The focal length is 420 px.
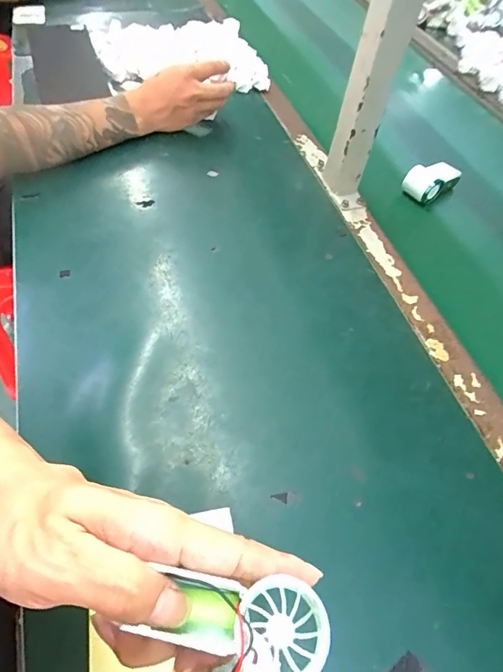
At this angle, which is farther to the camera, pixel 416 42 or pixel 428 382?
pixel 416 42

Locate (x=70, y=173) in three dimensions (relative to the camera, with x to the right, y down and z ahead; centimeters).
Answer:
(-25.3, -22.6, 57.8)

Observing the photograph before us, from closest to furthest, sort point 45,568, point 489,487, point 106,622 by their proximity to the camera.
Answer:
point 45,568
point 106,622
point 489,487

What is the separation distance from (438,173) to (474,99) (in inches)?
13.91

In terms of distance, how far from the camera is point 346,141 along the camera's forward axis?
540 millimetres

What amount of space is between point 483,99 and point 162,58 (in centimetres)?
64.1

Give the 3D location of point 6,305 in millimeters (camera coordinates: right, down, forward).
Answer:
(-534, -67, 906)

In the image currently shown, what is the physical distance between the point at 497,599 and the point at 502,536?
49mm

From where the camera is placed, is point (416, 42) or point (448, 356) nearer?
point (448, 356)

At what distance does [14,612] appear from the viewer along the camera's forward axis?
0.283 meters

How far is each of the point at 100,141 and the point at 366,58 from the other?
36.7 cm

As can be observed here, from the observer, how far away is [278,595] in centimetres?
20.8

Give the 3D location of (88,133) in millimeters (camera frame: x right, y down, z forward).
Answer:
(-227, -282, 579)

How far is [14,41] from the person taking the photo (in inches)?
33.76

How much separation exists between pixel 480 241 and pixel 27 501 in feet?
2.080

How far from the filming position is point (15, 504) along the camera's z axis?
0.194 meters

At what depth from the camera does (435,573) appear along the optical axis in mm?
316

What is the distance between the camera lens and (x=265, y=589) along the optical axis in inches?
8.20

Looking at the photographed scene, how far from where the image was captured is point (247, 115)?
72.0 centimetres

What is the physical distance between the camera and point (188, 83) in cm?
59.7

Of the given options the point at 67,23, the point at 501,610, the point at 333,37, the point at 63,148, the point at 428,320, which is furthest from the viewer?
the point at 333,37

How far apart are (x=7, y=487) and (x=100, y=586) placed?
0.074 meters
